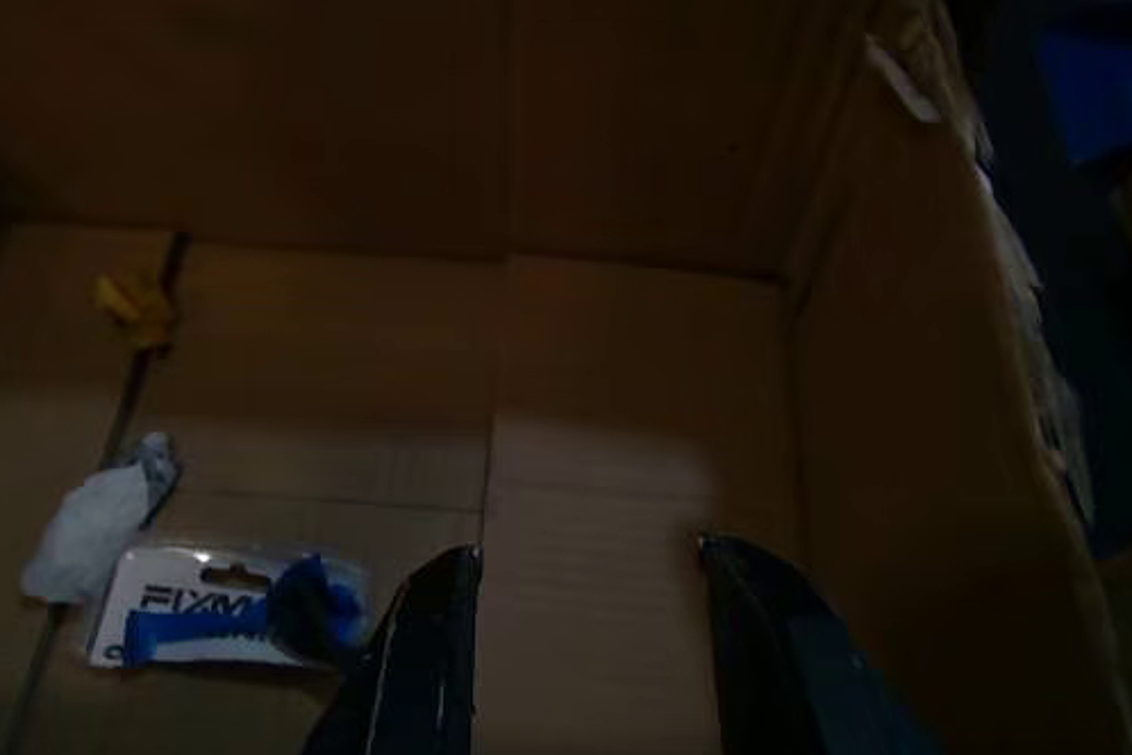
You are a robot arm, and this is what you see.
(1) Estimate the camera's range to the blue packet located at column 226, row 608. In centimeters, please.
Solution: 34.5cm
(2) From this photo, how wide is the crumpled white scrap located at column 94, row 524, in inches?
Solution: 1.3in
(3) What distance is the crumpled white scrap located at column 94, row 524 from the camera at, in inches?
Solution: 14.1in
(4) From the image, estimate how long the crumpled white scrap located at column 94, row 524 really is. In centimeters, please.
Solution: 7.9cm
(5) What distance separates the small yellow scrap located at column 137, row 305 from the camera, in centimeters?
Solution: 40.3cm
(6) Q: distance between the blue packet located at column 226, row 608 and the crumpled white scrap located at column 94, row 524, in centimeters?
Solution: 6.4cm
